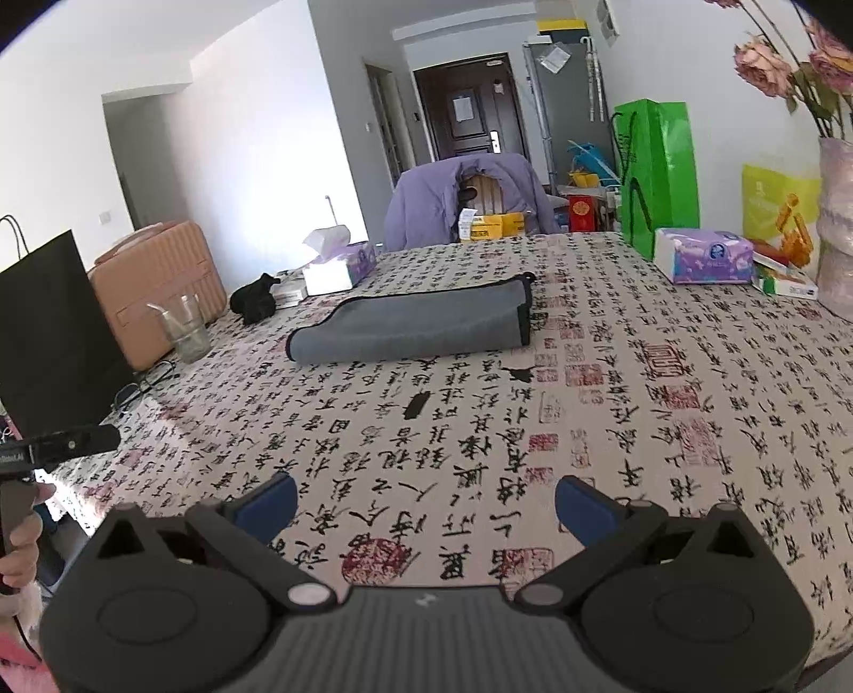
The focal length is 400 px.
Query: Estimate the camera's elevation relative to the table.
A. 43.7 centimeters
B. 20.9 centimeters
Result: B
